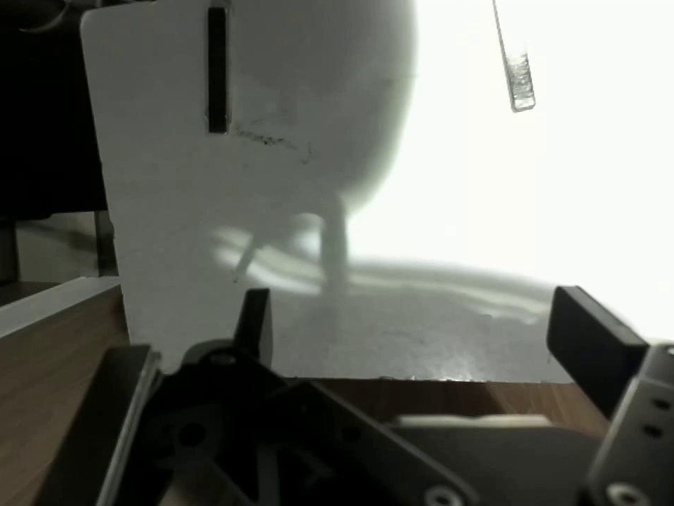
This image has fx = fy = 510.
What's the camera's distance to the dark scuff seen at <269, 138>?
(a) 0.808 meters (b) 0.456 meters (c) 0.257 meters (d) 1.433 meters

(c)

what depth is the glossy white panel seen at <209, 182> at
(a) 0.395 meters (b) 0.268 meters

(b)

What is the true 3D distance from the glossy white panel seen at <209, 182> to the dark scuff seen at <269, 138>?
(a) 0.067 meters (b) 0.040 meters (c) 0.113 meters

(b)

How far does the spot at pixel <357, 133> lie from the point of view of this shot?
(a) 0.535 meters (b) 0.249 meters (c) 0.365 meters (d) 0.169 meters

(b)

Does the spot at pixel <248, 86> lie farther from the camera than the spot at pixel <292, 448>?
(a) No (b) Yes

(b)

What's the camera depth reading for the spot at pixel <464, 107>?
(a) 0.414 meters (b) 0.237 meters (c) 0.078 meters (d) 0.136 meters

(b)

